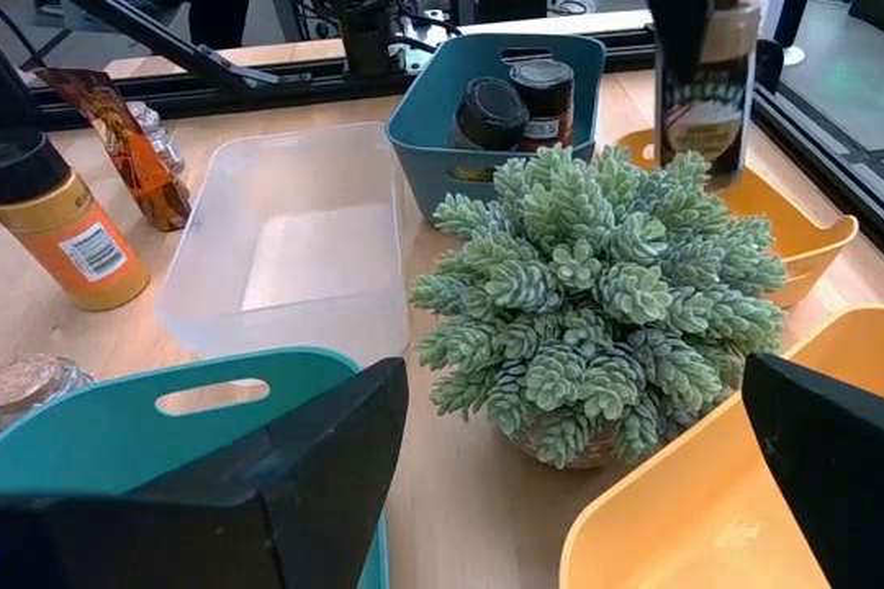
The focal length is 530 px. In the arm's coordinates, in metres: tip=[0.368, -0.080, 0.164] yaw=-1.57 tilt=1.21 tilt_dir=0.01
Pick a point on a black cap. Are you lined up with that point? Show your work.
Black cap: at (31, 164)
Spot straight below the gripper: (558, 550)
Offset right in the picture ≈ -0.283 m
Offset up in the picture ≈ 0.197 m
Picture right, in the arm's axes = (cos(yaw), sin(yaw)) = (cos(-1.57), sin(-1.57)) = (0.001, -1.000)
Picture up, in the arm's axes = (-sin(yaw), cos(yaw)) = (1.000, 0.001)
Move = offset right · picture right + offset up · picture up = -0.283 · (0.001, -1.000) + 0.197 · (1.000, 0.001) = (0.197, 0.283) m
Target = tip + move = (0.368, -0.080) + (0.197, 0.283) = (0.565, 0.203) m
Length of the move = √(0.197² + 0.283²) = 0.345 m
Lined up (within 0.02 m)? 0.345 ≥ 0.02, so no
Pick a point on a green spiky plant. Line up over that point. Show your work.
Green spiky plant: at (598, 287)
Spot straight below the gripper: (558, 550)
Offset right in the picture ≈ 0.017 m
Offset up in the picture ≈ 0.074 m
Picture right, in the arm's axes = (cos(yaw), sin(yaw)) = (cos(-1.57), sin(-1.57)) = (0.001, -1.000)
Picture up, in the arm's axes = (-sin(yaw), cos(yaw)) = (1.000, 0.001)
Move = offset right · picture right + offset up · picture up = 0.017 · (0.001, -1.000) + 0.074 · (1.000, 0.001) = (0.074, -0.017) m
Target = tip + move = (0.368, -0.080) + (0.074, -0.017) = (0.442, -0.097) m
Length of the move = √(0.074² + (-0.017)²) = 0.076 m
Lined up to begin with (within 0.02 m)? 0.076 ≥ 0.02, so no
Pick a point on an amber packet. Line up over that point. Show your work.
Amber packet: at (85, 89)
Spot straight below the gripper: (558, 550)
Offset right in the picture ≈ -0.306 m
Offset up in the picture ≈ 0.290 m
Picture right, in the arm's axes = (cos(yaw), sin(yaw)) = (cos(-1.57), sin(-1.57)) = (0.001, -1.000)
Picture up, in the arm's axes = (-sin(yaw), cos(yaw)) = (1.000, 0.001)
Move = offset right · picture right + offset up · picture up = -0.306 · (0.001, -1.000) + 0.290 · (1.000, 0.001) = (0.290, 0.306) m
Target = tip + move = (0.368, -0.080) + (0.290, 0.306) = (0.658, 0.226) m
Length of the move = √(0.290² + 0.306²) = 0.422 m
Lined up to begin with (within 0.02 m)? 0.422 ≥ 0.02, so no
